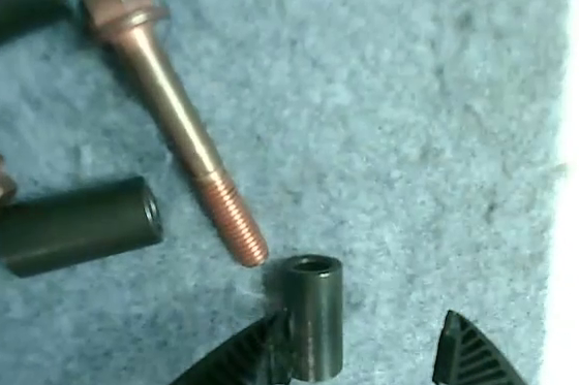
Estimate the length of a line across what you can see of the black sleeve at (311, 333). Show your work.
True span: about 3.8 cm
Edge pixels: (311, 254), (311, 382)
Span in the image = 382 - 254 = 128 px
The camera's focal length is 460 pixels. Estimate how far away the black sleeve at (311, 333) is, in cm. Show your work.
Depth = focal length * true span / span in the image = 460 * 3.8 / 128 = 13.7 cm
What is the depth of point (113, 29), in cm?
9.9
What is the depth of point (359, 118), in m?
0.137
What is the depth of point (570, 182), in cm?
16.6
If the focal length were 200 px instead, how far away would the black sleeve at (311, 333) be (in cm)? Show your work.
Depth = focal length * true span / span in the image = 200 * 3.8 / 128 = 5.9 cm
